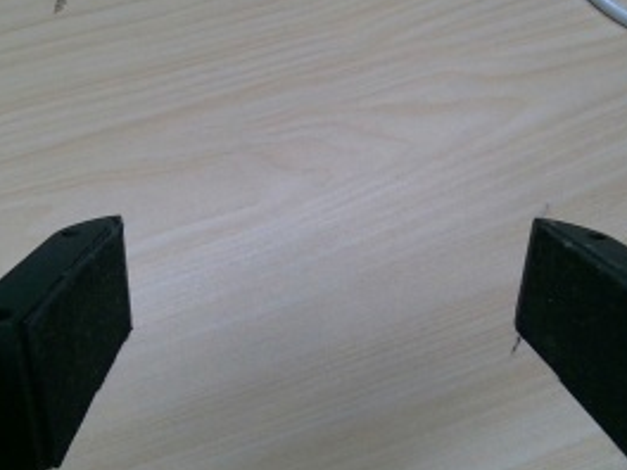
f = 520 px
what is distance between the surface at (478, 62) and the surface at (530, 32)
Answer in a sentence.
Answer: A straight line from the surface at (478, 62) to the surface at (530, 32) would be 0.034 m long.
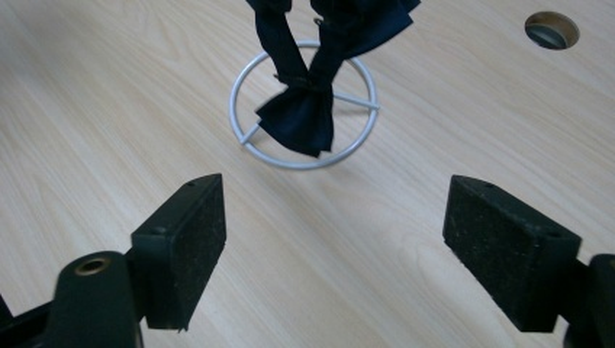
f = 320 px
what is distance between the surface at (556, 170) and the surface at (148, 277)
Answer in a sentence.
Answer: A straight line from the surface at (556, 170) to the surface at (148, 277) would be 0.309 m long.
